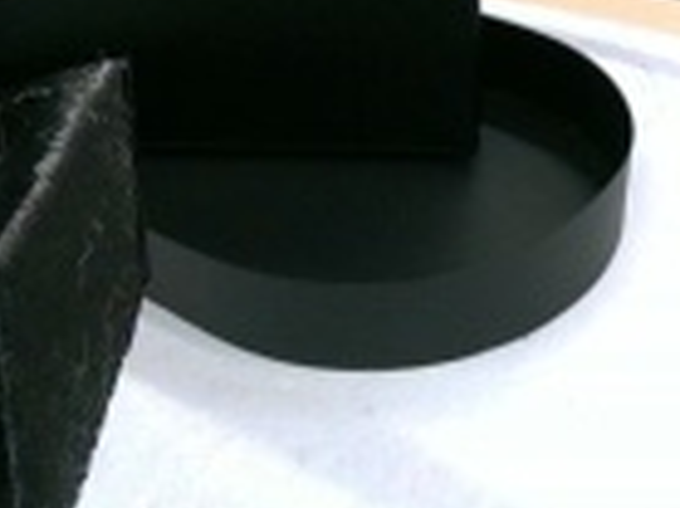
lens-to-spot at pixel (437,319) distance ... 27 centimeters.
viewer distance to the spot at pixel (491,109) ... 37 centimeters.
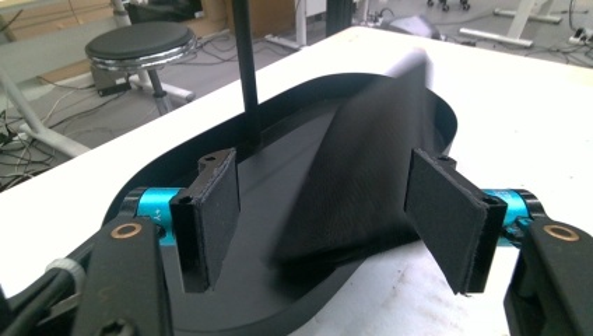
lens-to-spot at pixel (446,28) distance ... 243 centimeters.
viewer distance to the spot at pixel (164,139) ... 33 centimeters.
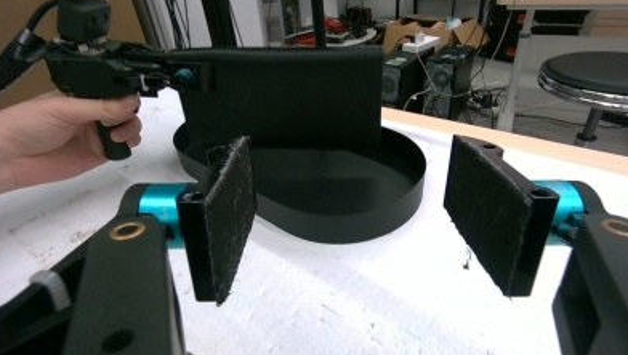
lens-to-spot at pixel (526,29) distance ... 145 centimeters.
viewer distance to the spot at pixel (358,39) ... 300 centimeters.
